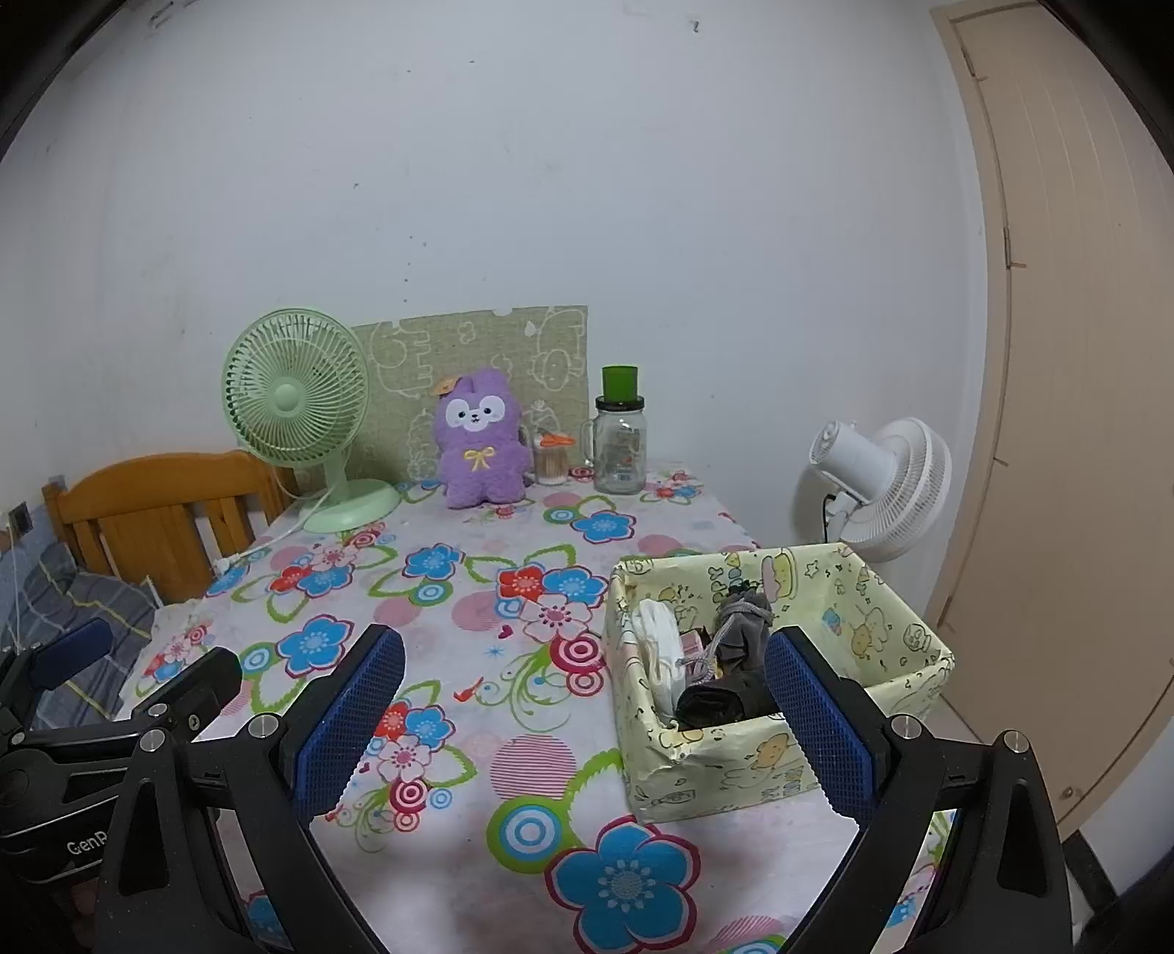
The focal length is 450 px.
From this camera angle, which side of the white floor fan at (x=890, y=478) should you search to find the purple plush toy: left or right?
Options: left | right
Answer: left
Switching this landscape shot to portrait by rotating it 90 degrees to the left, is the purple plush toy below or above the white floor fan?
Options: above | below
Answer: below
